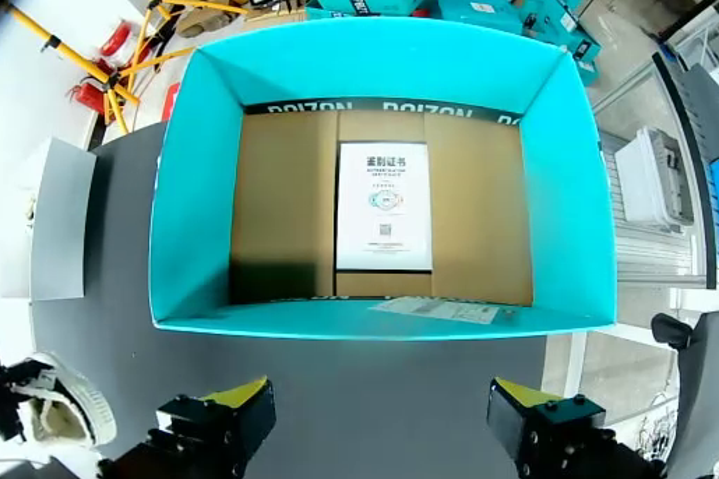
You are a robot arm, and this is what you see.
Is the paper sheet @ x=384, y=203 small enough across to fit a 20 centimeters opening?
yes
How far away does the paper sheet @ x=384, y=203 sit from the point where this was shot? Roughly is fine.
35 centimeters
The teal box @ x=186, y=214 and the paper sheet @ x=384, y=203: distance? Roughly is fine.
23 centimeters
